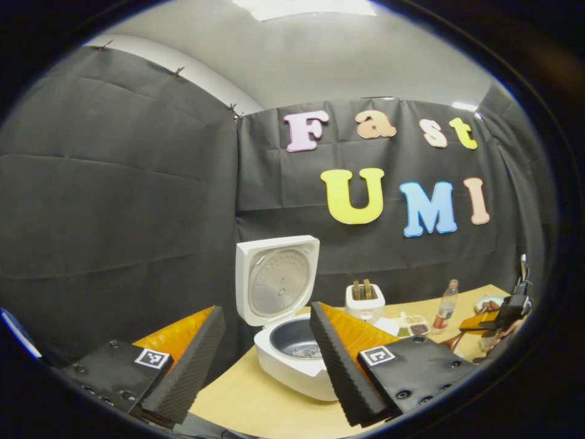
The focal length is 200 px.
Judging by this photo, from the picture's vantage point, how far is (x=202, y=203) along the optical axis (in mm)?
950

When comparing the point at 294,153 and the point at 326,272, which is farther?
the point at 294,153

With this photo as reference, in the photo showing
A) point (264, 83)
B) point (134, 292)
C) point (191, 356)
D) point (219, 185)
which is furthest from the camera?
point (264, 83)

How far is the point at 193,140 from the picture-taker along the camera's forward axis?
0.91 m

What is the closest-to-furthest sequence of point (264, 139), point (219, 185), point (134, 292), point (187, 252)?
point (134, 292), point (187, 252), point (219, 185), point (264, 139)

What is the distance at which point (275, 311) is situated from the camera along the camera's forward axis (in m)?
0.52

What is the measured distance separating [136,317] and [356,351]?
830mm

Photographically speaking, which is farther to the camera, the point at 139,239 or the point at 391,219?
the point at 391,219

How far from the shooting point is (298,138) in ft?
3.90

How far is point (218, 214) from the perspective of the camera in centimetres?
106.4

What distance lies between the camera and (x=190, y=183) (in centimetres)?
87.8

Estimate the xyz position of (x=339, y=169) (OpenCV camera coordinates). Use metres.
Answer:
(0.276, -0.328, 1.075)

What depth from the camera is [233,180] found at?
4.053 feet

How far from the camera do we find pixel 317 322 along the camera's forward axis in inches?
4.79

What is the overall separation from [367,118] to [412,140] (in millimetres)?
328

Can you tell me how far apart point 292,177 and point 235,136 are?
0.62 m

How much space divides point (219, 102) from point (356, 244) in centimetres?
145.6

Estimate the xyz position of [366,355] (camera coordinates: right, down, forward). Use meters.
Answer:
(0.039, 0.072, 0.066)

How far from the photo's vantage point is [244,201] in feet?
3.98

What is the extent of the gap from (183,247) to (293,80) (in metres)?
3.09

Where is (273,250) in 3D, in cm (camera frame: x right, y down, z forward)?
(-4.6, 8.7, 46.7)

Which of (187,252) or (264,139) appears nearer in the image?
(187,252)

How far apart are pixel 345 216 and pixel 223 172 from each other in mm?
800
